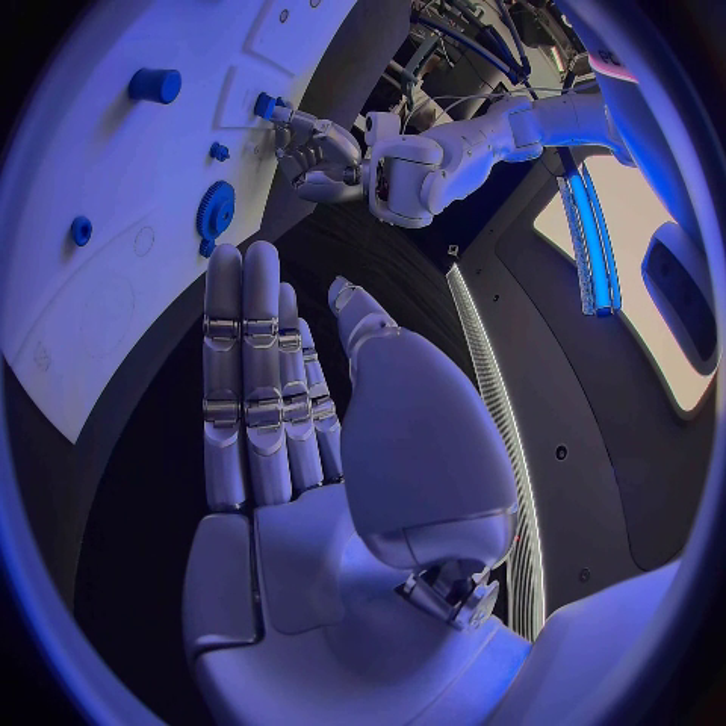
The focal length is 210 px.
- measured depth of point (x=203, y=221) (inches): 6
